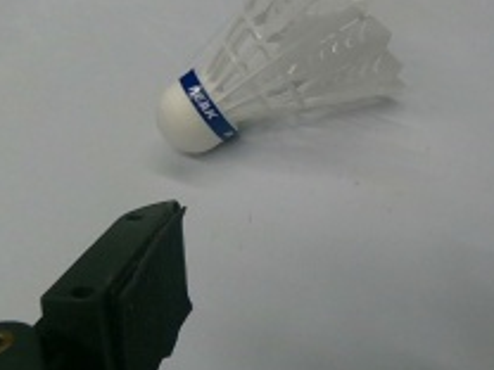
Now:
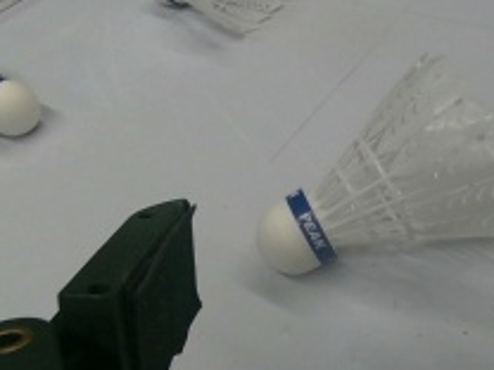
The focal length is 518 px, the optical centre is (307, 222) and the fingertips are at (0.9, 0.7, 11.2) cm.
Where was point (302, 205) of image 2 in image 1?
[192, 81]
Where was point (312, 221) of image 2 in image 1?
[200, 92]
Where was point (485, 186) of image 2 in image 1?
[351, 30]
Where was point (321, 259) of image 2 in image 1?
[220, 134]
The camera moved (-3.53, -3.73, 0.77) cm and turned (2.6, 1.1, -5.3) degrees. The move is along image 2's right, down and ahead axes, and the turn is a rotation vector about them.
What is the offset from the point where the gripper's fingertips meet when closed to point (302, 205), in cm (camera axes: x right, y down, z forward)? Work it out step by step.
In image 1: (192, 81)
Lens distortion: small
Corrected for the turn = (192, 81) rotated by (-2.6, -1.1, 5.3) degrees = (195, 95)
Shift in y = 95 − 205 = -110 px
Pixels from centre = 95 − 222 = -127 px
Depth = (focal length × move down − pixels from centre × move ahead) ÷ shift = (518 × (-3.73) − (-127) × 0.77) ÷ (-110) = (-1932.14 − (-97.79)) ÷ (-110) = -1834.35 ÷ (-110) = 16.7 cm
Right of the camera = (x − centre x) × depth ÷ focal length = (302 − 307) × 16.7 ÷ 518 = -0.2 cm
Down from the camera = (y − centre y) × depth ÷ focal length = (205 − 222) × 16.7 ÷ 518 = -0.5 cm
Offset = (right, down, depth) − fingertips = (-0.2, -0.5, 16.7) − (0.9, 0.7, 11.2) = (-1.1, -1.2, 5.5) cm
Between the fingers? no
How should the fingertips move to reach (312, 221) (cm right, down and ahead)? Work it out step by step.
In image 1: (200, 92)
Lens distortion: small
Corrected for the turn = (200, 92) rotated by (-2.6, -1.1, 5.3) degrees = (202, 107)
Shift in y = 107 − 221 = -114 px
Pixels from centre = 107 − 222 = -115 px
Depth = (focal length × move down − pixels from centre × move ahead) ÷ shift = (518 × (-3.73) − (-115) × 0.77) ÷ (-114) = (-1932.14 − (-88.55)) ÷ (-114) = -1843.59 ÷ (-114) = 16.2 cm
Right of the camera = (x − centre x) × depth ÷ focal length = (312 − 307) × 16.2 ÷ 518 = 0.2 cm
Down from the camera = (y − centre y) × depth ÷ focal length = (221 − 222) × 16.2 ÷ 518 = 0.0 cm
Offset = (right, down, depth) − fingertips = (0.2, 0.0, 16.2) − (0.9, 0.7, 11.2) = (-0.7, -0.7, 5.0) cm
Between the fingers? no
